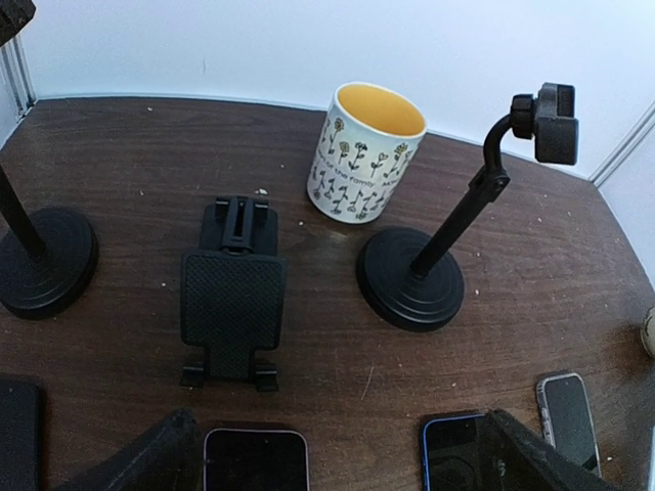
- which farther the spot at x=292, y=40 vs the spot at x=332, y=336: the spot at x=292, y=40
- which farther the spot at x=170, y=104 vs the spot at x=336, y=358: the spot at x=170, y=104
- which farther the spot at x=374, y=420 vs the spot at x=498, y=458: the spot at x=374, y=420
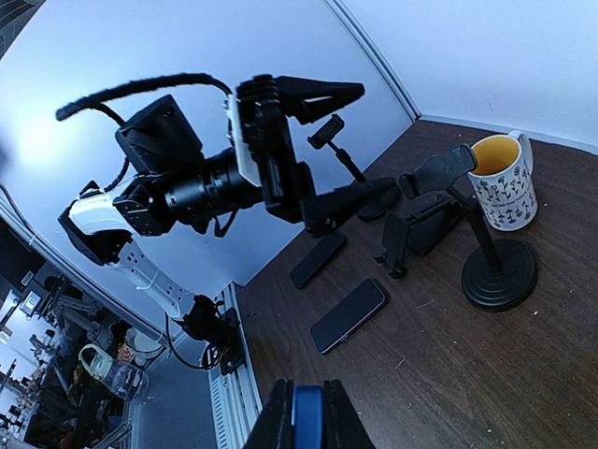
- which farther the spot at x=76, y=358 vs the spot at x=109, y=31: the spot at x=76, y=358
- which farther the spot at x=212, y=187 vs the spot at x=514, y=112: the spot at x=514, y=112
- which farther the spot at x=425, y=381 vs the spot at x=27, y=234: the spot at x=27, y=234
